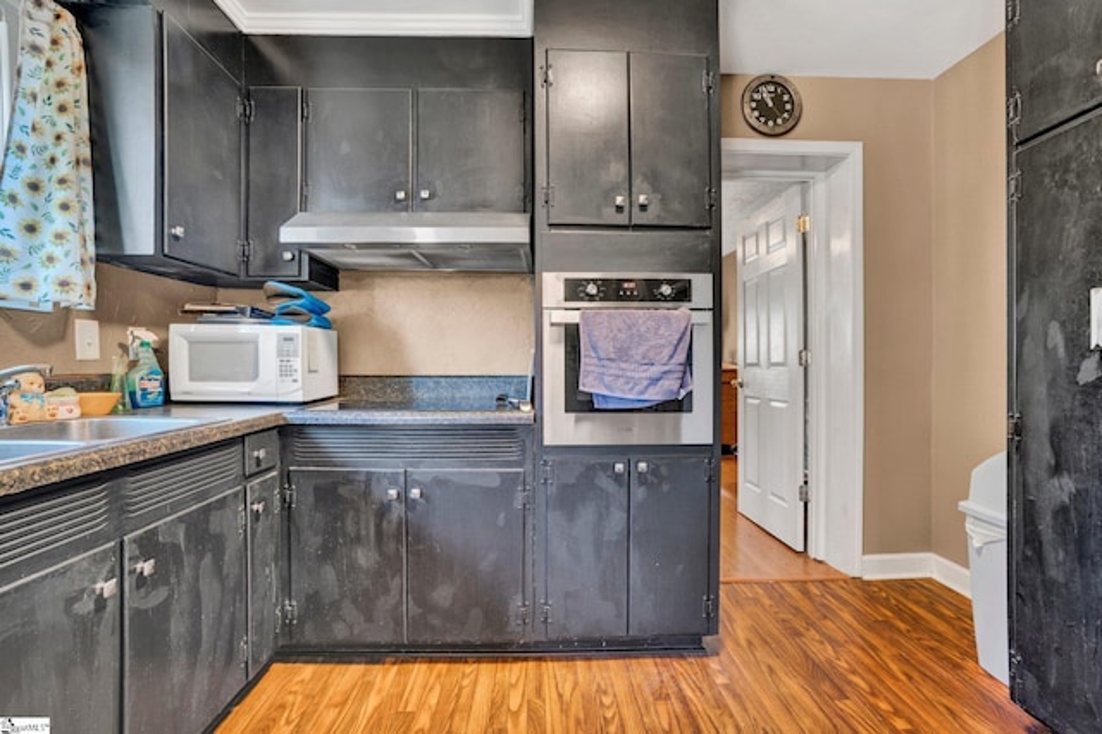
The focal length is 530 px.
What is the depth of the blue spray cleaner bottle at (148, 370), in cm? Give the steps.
Opposite edges: (146, 339), (145, 408)
Real span ≈ 25.1 cm
Apparent span = √((146 - 145)² + (408 - 339)²) = 69 px
Depth = focal length · real span / apparent span = 530 · 25.1 / 69 = 192.8 cm
